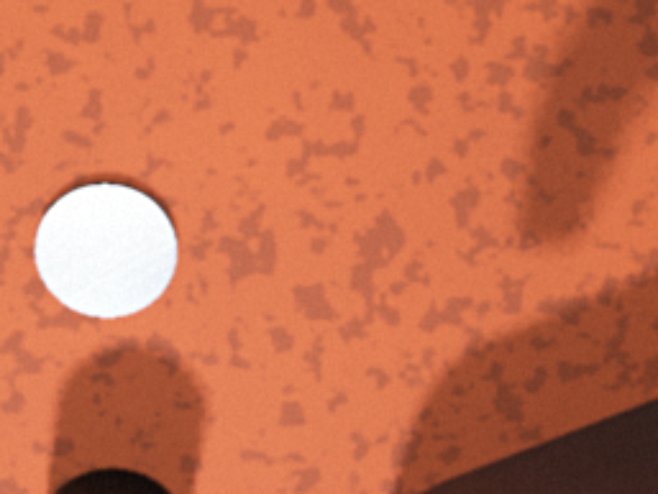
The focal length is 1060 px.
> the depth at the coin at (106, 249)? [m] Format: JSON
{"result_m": 0.179}
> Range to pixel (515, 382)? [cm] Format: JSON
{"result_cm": 20.2}
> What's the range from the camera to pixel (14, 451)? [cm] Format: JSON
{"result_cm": 19.4}
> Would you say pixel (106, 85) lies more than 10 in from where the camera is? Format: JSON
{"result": false}
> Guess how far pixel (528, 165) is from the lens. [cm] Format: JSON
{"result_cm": 18.6}
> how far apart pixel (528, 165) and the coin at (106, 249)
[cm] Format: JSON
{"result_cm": 7.3}
